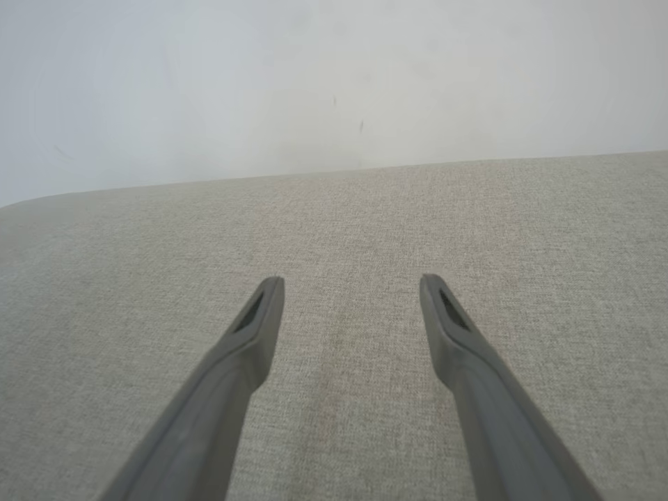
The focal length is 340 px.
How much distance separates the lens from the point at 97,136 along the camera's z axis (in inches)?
24.30

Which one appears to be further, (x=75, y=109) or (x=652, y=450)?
(x=75, y=109)

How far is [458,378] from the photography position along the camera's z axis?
0.076 m

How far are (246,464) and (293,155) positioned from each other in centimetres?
47.3

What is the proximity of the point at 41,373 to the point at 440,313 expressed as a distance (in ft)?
0.677

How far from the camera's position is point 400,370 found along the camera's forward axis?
13.5 centimetres

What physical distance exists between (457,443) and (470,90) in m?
0.426

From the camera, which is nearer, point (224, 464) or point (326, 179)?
point (224, 464)

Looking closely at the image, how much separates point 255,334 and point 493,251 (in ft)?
0.483

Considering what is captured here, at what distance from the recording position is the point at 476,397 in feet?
0.220

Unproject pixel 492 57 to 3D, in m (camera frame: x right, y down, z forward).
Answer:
(0.185, -0.225, 0.393)

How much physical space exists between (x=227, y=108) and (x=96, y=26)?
0.206 m

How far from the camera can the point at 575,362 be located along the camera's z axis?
12.1 cm

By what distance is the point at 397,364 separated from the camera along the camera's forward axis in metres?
0.138

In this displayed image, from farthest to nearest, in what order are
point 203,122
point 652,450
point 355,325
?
point 203,122 > point 355,325 > point 652,450

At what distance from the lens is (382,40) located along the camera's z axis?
41.7 centimetres

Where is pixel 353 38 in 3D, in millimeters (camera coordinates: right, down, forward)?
(24, -255, 426)

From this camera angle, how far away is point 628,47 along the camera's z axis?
348mm

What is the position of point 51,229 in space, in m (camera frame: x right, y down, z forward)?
(-0.270, -0.019, 0.345)

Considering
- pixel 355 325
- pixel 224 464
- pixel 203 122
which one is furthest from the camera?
pixel 203 122

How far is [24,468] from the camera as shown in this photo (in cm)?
13.9

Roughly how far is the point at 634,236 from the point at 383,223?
0.144 metres

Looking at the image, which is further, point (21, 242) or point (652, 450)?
point (21, 242)
